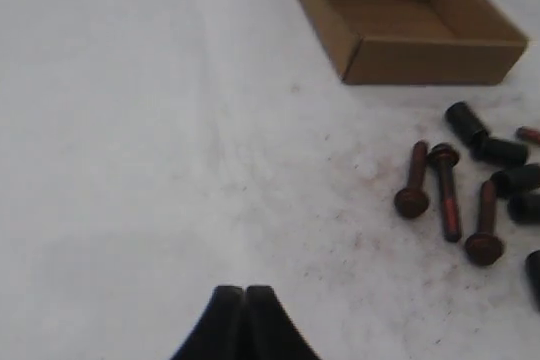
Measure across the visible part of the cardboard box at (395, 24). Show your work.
Real size: about 16.7 cm
Opposite edges: (313, 24), (513, 25)
Size in pixels = sqrt((513 - 313)^2 + (25 - 24)^2) = 200 px
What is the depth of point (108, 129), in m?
0.307
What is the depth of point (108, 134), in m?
0.304
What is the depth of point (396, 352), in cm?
23.5
